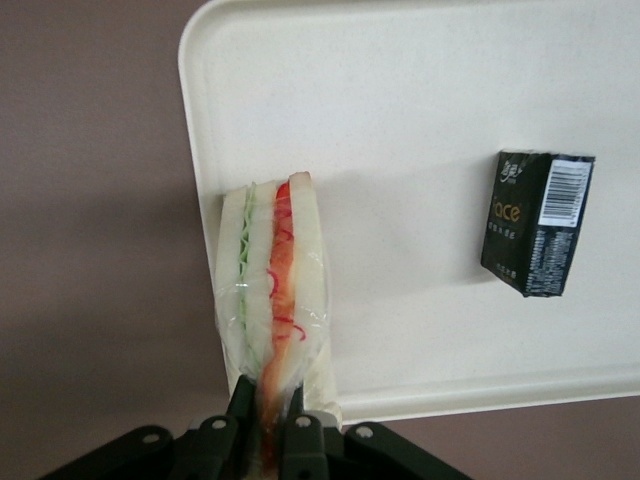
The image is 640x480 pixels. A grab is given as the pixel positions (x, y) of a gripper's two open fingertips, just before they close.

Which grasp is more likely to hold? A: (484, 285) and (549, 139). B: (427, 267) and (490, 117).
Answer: A

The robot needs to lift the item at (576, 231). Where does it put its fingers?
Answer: [[497, 288], [540, 139]]

